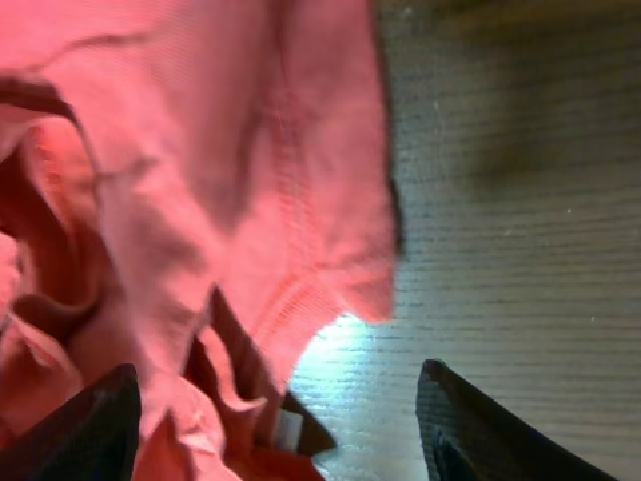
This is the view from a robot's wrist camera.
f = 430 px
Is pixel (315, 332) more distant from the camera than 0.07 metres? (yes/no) Yes.
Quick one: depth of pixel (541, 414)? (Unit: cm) 16.2 centimetres.
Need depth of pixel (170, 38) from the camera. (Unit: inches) 4.0 inches.
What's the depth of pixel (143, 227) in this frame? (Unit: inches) 4.9 inches.
